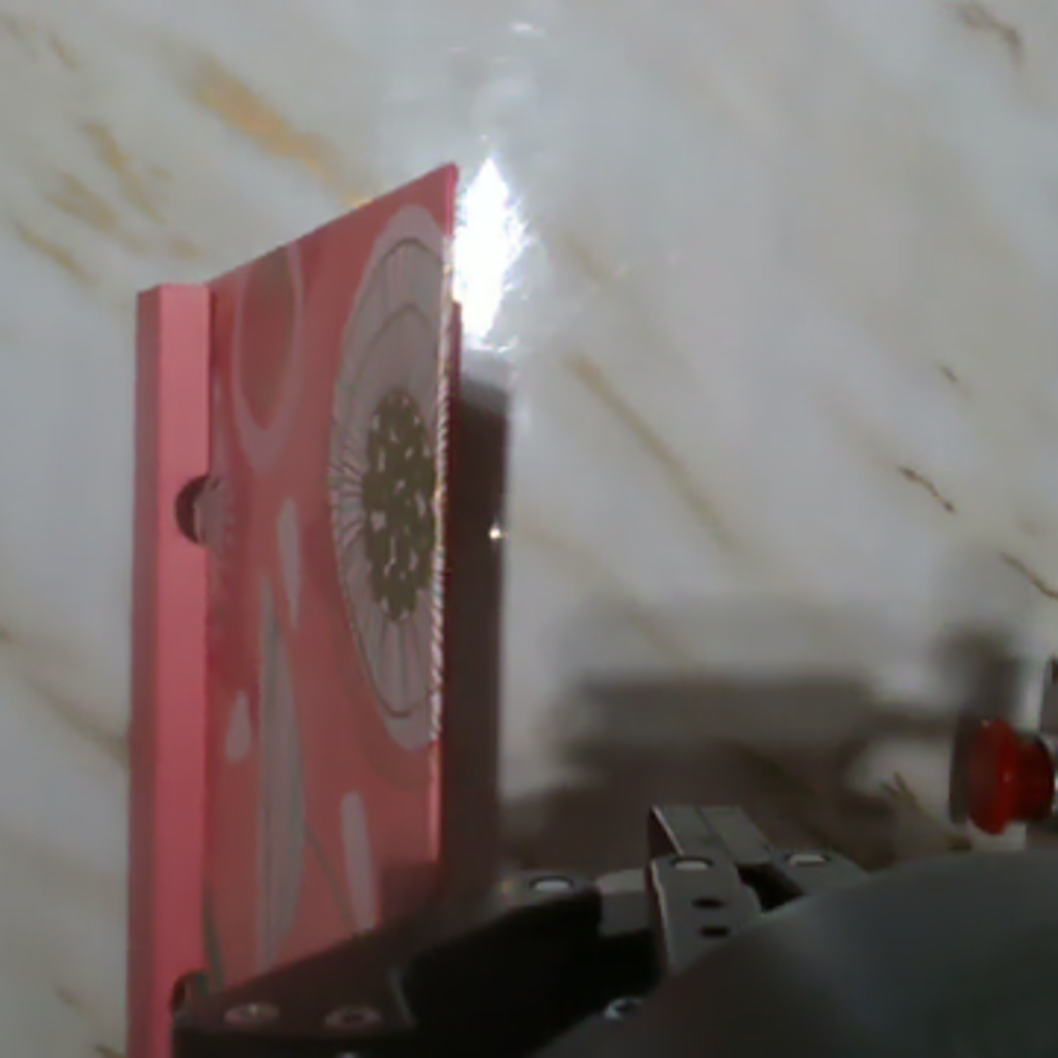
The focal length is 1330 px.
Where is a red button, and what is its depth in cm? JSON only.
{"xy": [1006, 759], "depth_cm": 39.1}
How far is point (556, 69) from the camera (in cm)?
42.4
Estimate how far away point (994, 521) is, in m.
0.432
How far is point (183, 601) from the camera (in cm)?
41.4
